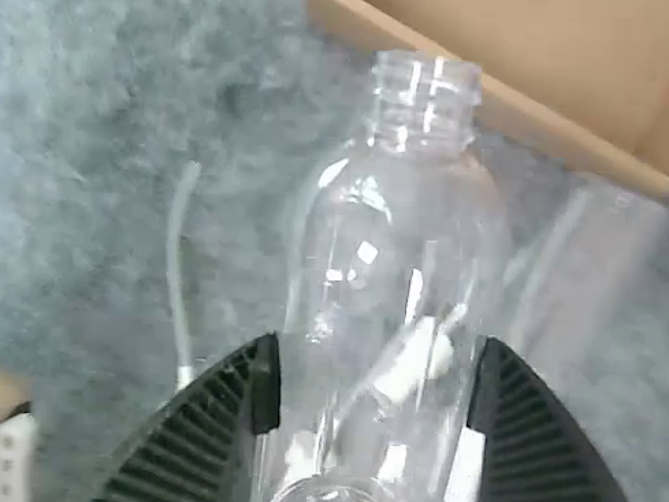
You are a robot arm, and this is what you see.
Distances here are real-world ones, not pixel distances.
- how far apart pixel (160, 36) and pixel (32, 63)
- I'd say 5.9 centimetres.
- i need the depth for pixel (509, 77)
- I'd say 26.2 centimetres.
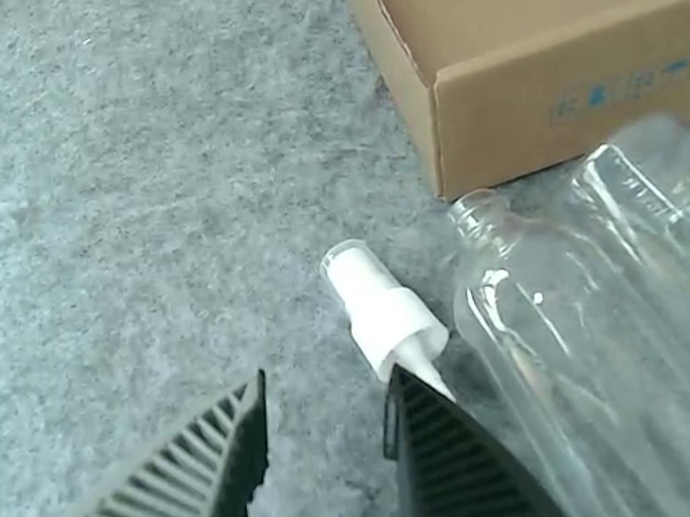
- how far apart pixel (270, 153) and pixel (79, 203)
- I'd say 8.4 centimetres.
- i need the depth for pixel (370, 288)
- I'd say 17.9 centimetres.
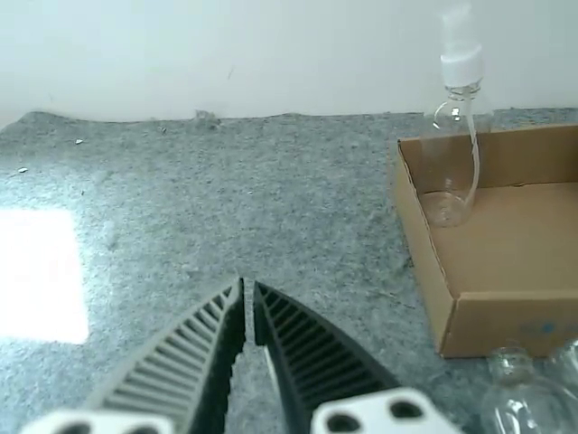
- how far apart pixel (394, 48) and pixel (60, 79)
- I'd say 48.7 centimetres.
- i need the depth for pixel (412, 81)
- I'd say 53.6 centimetres.
